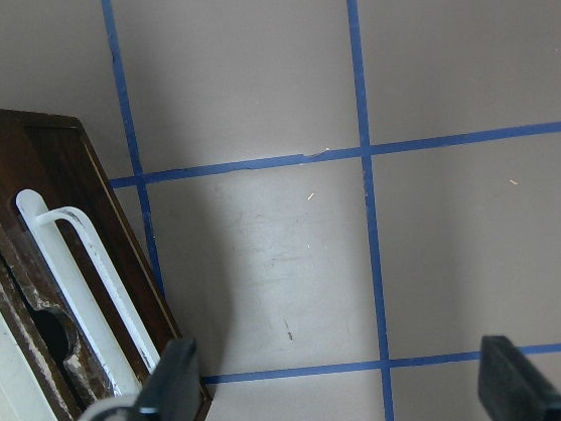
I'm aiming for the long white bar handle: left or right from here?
left
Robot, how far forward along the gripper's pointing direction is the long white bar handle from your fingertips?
18.0 centimetres
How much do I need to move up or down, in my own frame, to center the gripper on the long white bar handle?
1.1 centimetres up
